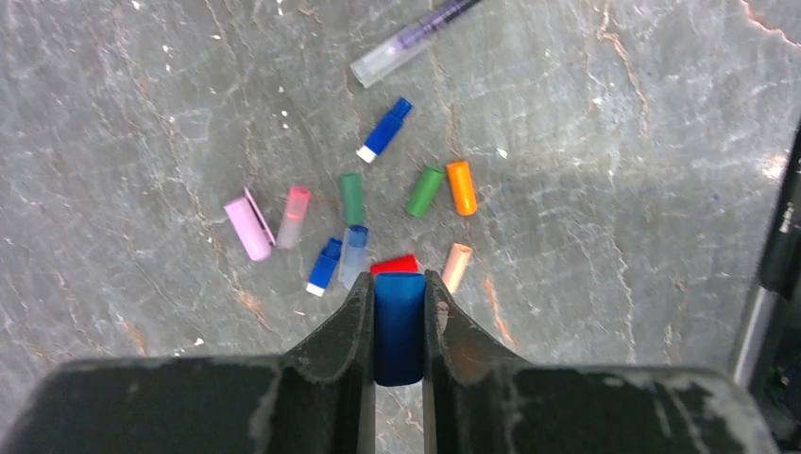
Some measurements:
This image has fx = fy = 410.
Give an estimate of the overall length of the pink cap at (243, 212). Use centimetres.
4.0
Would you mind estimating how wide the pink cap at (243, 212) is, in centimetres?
1.8
